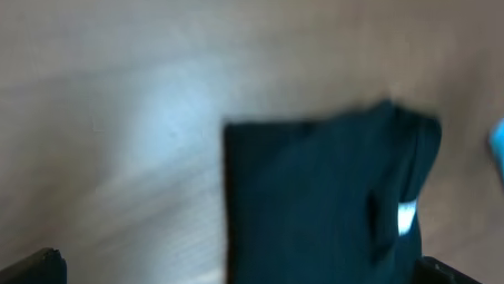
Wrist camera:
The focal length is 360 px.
From the fingertips, the distance to the black cloth @ x=323, y=175 comes to 0.29 m.
